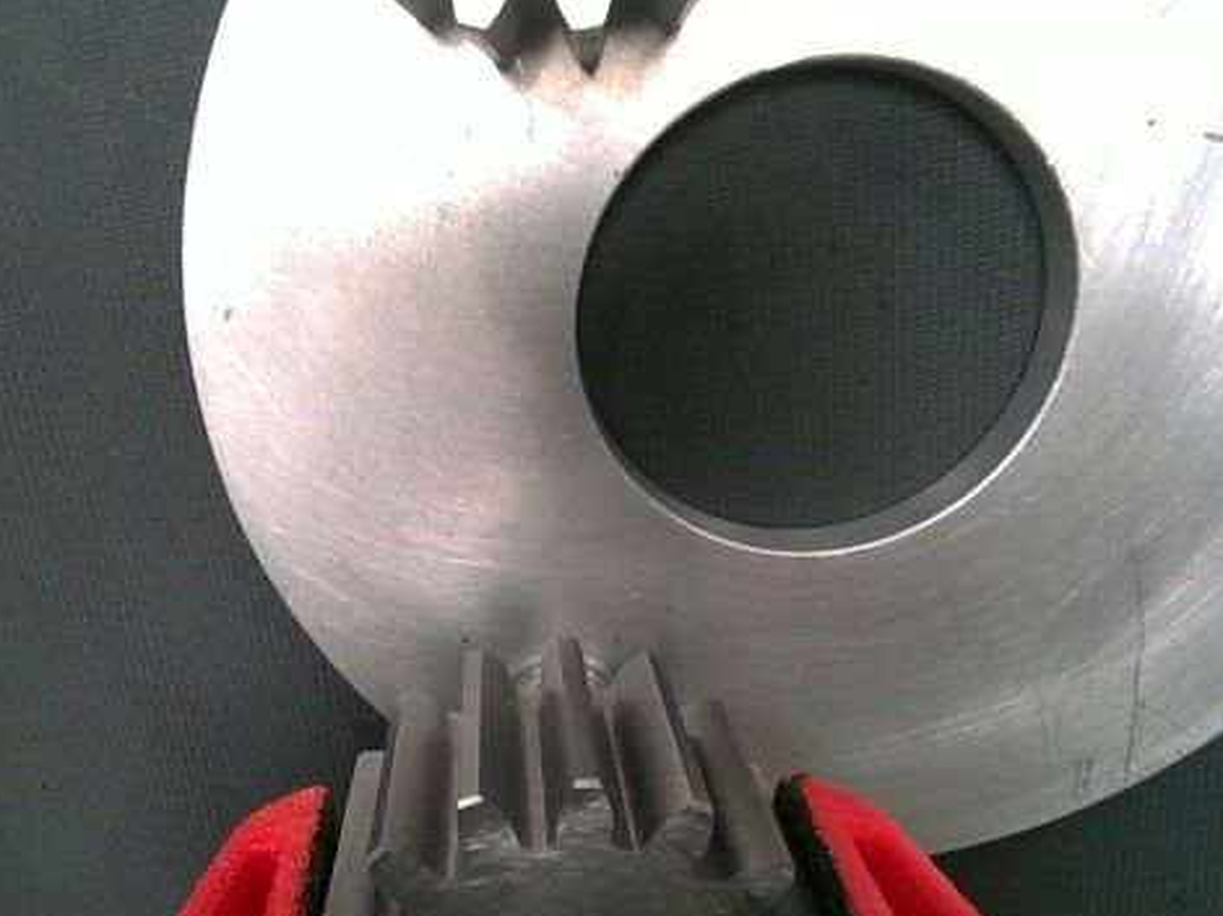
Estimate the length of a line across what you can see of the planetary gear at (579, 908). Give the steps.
Physical size ~ 3.9 cm
Edges: (326, 908), (813, 908)
Size in the image = 813 - 326 = 487 px
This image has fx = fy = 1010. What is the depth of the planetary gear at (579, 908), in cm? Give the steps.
Depth = focal length * physical size / size in the image = 1010 * 3.9 / 487 = 8.1 cm
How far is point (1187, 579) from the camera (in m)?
0.11
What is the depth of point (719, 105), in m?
0.10
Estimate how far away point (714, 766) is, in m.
0.09
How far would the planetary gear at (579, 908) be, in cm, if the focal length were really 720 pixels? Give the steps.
Depth = focal length * physical size / size in the image = 720 * 3.9 / 487 = 5.8 cm
